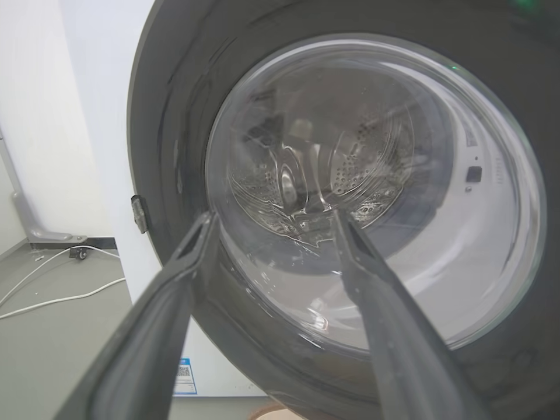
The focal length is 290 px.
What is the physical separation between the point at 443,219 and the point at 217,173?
332 millimetres

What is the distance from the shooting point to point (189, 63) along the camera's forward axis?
29.1 centimetres

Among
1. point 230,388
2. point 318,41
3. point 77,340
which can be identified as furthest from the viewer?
point 77,340

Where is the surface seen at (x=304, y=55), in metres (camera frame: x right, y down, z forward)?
(0.027, -0.171, 0.309)

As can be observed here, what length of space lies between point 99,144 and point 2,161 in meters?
0.933

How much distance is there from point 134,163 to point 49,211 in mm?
973

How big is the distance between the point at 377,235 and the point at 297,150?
0.595ft

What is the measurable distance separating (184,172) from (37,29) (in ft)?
2.793

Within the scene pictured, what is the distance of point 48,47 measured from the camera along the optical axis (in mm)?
788

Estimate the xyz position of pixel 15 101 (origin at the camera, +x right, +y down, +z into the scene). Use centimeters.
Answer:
(-83.8, -34.4, 86.0)

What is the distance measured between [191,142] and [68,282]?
90.2 cm

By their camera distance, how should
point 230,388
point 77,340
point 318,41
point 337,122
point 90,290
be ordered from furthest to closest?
point 90,290 > point 77,340 > point 230,388 > point 337,122 > point 318,41

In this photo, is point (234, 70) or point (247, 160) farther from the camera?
point (247, 160)

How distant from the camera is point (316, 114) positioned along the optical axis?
14.58 inches

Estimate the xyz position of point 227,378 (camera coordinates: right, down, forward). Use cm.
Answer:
(-9.8, 31.7, 54.1)

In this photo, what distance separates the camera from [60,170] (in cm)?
96.4

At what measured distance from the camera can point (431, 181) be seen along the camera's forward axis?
40.3 centimetres

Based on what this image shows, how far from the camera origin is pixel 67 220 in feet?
3.445

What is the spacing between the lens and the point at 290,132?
1.265 ft

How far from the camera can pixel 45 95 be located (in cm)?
85.1

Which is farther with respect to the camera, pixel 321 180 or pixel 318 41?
pixel 321 180

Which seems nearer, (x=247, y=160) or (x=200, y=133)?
(x=200, y=133)

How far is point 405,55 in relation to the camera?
0.291 meters
